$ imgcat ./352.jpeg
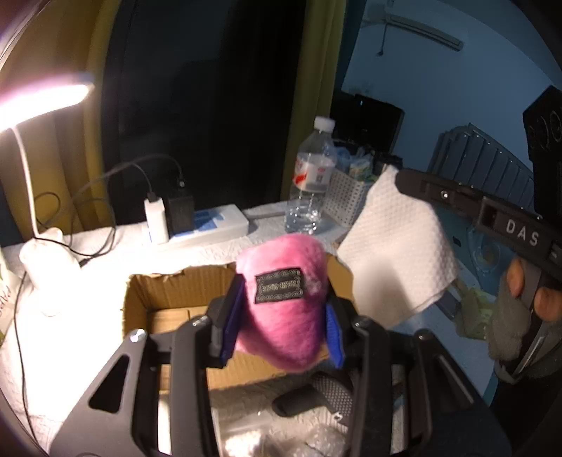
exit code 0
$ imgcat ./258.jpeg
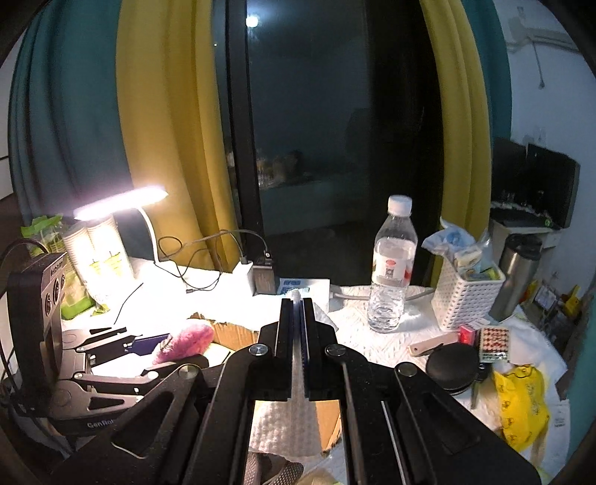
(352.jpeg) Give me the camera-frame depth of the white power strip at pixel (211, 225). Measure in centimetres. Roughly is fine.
About 36 cm.

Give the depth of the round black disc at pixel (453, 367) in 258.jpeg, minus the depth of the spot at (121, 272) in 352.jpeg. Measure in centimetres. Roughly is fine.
-4 cm.

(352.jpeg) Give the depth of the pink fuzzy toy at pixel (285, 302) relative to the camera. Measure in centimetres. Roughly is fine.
About 9 cm.

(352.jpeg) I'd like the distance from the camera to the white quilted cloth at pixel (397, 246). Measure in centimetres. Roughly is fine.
About 15 cm.

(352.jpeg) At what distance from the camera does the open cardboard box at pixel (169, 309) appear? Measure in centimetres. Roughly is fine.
About 23 cm.

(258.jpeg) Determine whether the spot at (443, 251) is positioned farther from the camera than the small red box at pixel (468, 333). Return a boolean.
True

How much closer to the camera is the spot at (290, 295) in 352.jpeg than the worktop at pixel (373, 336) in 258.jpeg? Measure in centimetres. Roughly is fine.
26 cm.

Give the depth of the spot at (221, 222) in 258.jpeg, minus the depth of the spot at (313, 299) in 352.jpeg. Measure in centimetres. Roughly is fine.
52 cm.

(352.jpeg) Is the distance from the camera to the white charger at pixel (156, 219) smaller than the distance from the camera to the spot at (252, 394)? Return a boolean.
False

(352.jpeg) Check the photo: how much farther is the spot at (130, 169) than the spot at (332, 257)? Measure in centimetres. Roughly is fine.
About 27 cm.

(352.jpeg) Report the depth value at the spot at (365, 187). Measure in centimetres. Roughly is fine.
About 42 cm.

